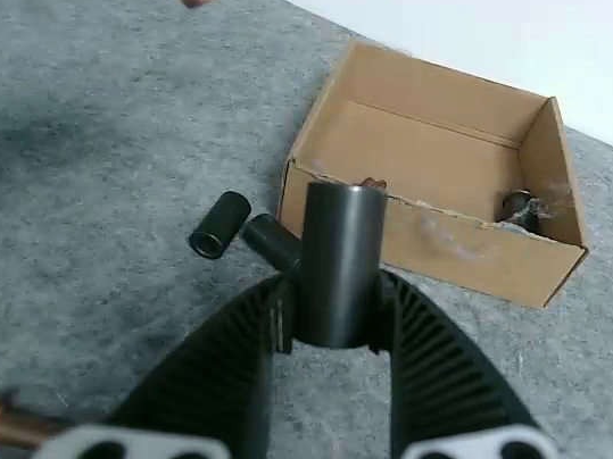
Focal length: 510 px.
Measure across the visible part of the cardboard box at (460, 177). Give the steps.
True size ~ 15.0 cm
Endpoints: (300, 131), (581, 213)
Apparent size = sqrt((581 - 300)**2 + (213 - 131)**2) = 293 px
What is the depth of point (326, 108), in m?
0.309
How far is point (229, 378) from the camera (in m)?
0.088
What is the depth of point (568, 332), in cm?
26.9
